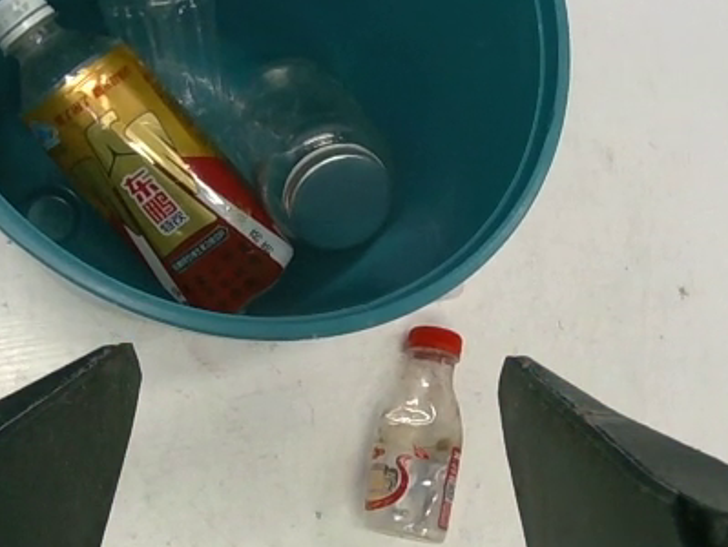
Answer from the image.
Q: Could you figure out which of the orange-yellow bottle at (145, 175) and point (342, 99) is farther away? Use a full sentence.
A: Of the pair the orange-yellow bottle at (145, 175) and point (342, 99), the one farther out is point (342, 99).
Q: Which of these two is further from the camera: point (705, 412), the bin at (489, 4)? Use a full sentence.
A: Looking at point (705, 412) and the bin at (489, 4), the one further back is point (705, 412).
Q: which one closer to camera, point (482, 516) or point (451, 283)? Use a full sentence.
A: Measured from the camera, the closer of point (482, 516) and point (451, 283) is point (451, 283).
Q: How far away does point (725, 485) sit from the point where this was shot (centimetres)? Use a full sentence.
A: The distance between the camera and point (725, 485) comes out to 8.1 cm.
